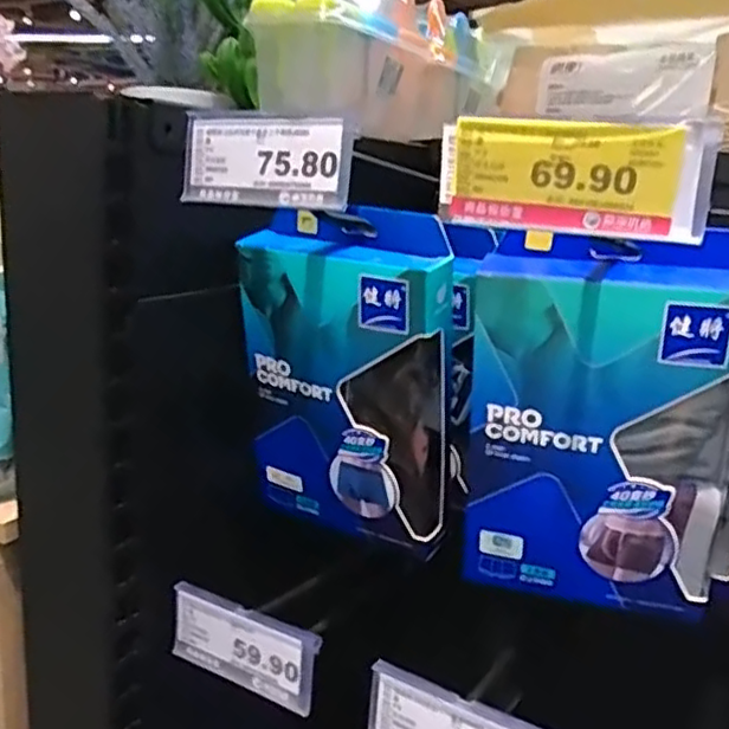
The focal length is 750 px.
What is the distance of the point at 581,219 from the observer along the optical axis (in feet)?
1.00

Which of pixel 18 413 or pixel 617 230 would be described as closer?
pixel 617 230

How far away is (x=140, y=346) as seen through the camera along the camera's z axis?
0.42 m

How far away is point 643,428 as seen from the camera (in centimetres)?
38.3

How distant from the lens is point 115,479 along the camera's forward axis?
1.409 feet

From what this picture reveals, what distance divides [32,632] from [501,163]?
405 millimetres

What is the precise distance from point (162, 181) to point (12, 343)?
13.5 centimetres

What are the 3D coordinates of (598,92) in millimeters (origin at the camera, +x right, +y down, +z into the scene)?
(212, -247, 685)

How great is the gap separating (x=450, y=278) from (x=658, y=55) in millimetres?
384

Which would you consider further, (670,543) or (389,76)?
(389,76)

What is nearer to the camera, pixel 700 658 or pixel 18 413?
pixel 18 413

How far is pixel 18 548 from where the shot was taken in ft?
1.53

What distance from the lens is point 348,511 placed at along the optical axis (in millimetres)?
492

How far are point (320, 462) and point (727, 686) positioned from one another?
408mm

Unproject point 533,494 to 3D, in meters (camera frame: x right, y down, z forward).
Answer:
(0.093, 0.071, 0.415)

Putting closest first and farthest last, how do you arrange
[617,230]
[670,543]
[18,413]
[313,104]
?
[617,230] → [670,543] → [18,413] → [313,104]

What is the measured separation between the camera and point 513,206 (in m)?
0.32

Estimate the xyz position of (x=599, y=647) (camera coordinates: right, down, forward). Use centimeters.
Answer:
(20.6, 24.8, 66.1)

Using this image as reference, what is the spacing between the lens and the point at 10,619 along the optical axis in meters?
0.49

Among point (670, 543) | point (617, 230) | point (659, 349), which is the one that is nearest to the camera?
point (617, 230)

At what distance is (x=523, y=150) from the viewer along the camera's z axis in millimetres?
309

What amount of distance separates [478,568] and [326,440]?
121 mm

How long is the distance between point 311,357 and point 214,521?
156mm
